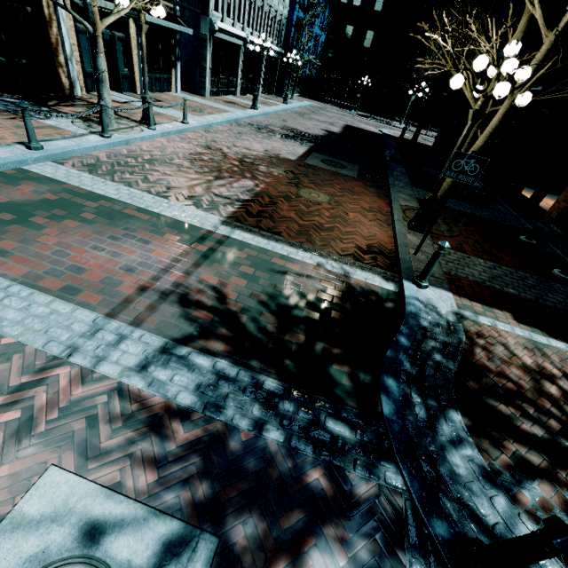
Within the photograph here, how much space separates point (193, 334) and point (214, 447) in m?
1.28

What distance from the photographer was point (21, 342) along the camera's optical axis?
278 cm

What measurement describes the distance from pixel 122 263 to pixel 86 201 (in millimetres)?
2094

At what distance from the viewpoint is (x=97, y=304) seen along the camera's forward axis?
3.34 meters

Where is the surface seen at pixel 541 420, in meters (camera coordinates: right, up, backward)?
(2.99, -1.58, -3.29)

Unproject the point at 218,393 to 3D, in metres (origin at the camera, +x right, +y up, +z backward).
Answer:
(-0.64, -1.08, -2.79)

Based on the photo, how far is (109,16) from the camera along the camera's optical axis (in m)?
7.28

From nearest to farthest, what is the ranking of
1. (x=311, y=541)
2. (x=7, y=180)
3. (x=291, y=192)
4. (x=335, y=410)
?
(x=311, y=541)
(x=335, y=410)
(x=7, y=180)
(x=291, y=192)

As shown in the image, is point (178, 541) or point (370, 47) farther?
point (370, 47)

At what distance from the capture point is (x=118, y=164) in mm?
6789

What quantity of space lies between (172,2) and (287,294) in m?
16.9

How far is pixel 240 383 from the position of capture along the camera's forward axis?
2.93m

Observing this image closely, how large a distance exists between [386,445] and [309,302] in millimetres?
2049

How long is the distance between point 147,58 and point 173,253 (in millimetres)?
15387

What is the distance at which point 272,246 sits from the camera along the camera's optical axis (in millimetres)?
5266

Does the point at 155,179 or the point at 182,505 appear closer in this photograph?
the point at 182,505

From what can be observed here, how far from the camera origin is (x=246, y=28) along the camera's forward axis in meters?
19.9

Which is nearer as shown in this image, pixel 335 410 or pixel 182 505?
pixel 182 505

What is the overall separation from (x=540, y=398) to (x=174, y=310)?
15.3ft

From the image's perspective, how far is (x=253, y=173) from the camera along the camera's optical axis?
27.5 feet

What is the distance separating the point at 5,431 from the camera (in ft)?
7.21

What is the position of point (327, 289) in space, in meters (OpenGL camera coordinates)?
(0.69, -0.09, -4.54)

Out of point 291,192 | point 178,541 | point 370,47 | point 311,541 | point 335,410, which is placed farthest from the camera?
point 370,47
